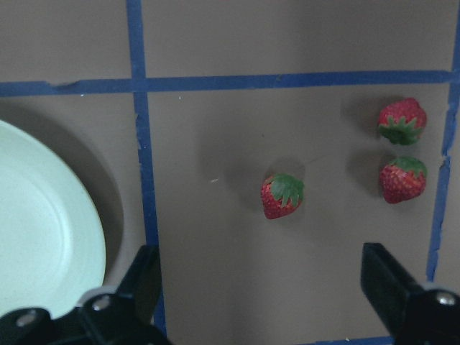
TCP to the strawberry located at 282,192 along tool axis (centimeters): 8.0
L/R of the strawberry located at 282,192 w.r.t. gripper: right
